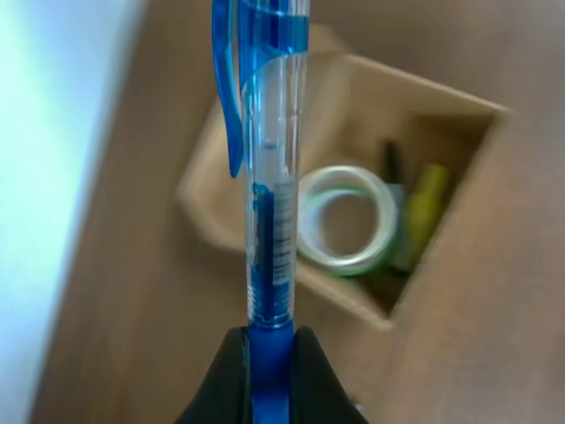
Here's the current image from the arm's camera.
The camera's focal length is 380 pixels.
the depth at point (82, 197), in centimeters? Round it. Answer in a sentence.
In this image, the depth of point (82, 197) is roughly 53 centimeters.
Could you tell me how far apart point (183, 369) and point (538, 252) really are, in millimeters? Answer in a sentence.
The segment joining point (183, 369) and point (538, 252) has a length of 409 millimeters.
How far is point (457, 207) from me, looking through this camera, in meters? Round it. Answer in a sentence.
The distance from the camera to point (457, 207) is 0.38 meters.
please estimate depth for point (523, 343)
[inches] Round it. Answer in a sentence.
Point (523, 343) sits 14 inches from the camera.
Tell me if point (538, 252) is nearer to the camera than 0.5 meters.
yes
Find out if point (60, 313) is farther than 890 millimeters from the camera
no
